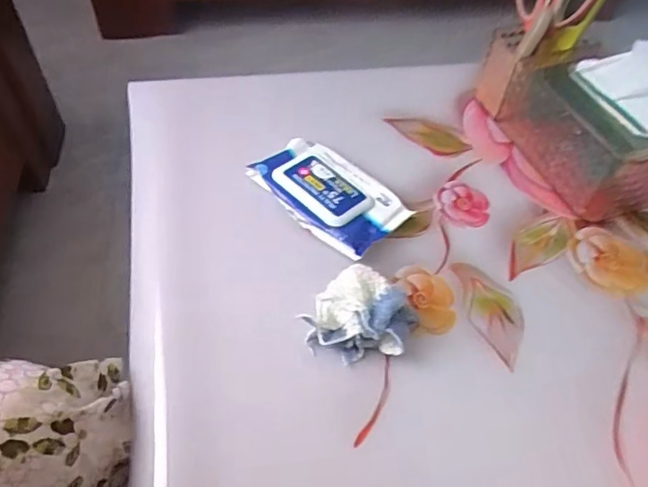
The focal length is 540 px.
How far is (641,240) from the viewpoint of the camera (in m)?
0.54

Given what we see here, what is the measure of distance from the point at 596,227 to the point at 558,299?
4.12 inches

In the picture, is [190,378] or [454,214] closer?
[454,214]

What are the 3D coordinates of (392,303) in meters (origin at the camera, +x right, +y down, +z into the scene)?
(0.055, 0.048, 0.430)

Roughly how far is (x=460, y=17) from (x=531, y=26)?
101.9 centimetres

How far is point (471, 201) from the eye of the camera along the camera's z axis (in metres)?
0.56

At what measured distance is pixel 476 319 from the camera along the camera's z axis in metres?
0.48

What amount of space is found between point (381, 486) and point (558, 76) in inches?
22.24

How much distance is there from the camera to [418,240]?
524 millimetres

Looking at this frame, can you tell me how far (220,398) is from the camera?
800mm

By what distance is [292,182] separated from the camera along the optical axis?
0.53m

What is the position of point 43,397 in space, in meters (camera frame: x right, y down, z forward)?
(-0.192, 0.105, 0.368)

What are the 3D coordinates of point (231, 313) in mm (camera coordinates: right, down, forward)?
(-133, 101, 773)

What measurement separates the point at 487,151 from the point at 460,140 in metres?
0.04

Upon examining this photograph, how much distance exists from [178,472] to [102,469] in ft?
1.43

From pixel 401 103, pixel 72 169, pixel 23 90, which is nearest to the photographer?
pixel 401 103

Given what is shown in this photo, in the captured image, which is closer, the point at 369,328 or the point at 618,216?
the point at 369,328

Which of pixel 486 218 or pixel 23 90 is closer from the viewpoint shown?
pixel 486 218

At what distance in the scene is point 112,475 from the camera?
1.369ft

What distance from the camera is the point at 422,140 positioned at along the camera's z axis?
0.62m

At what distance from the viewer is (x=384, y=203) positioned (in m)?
0.53

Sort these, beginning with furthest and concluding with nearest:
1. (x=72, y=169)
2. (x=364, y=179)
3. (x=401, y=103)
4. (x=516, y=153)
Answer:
(x=72, y=169)
(x=401, y=103)
(x=516, y=153)
(x=364, y=179)

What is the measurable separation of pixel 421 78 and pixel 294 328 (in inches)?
15.55
